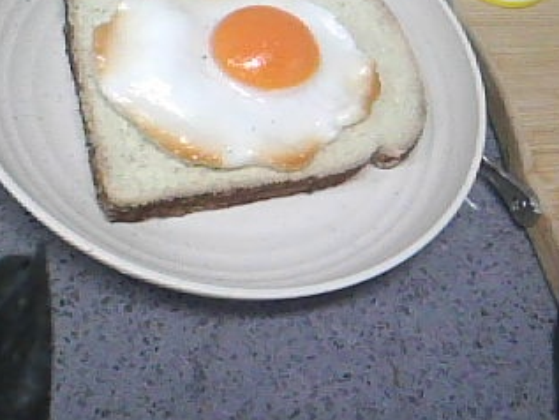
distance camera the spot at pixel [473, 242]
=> About 33.1cm.
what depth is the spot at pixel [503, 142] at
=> About 35.4cm.
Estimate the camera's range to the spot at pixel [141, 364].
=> About 27.8cm.
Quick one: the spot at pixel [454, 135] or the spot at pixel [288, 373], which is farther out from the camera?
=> The spot at pixel [454, 135].
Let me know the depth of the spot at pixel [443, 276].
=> About 32.0cm.
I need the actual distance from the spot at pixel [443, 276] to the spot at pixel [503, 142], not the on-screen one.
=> About 7.0cm.
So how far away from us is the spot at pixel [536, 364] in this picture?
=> About 31.1cm.
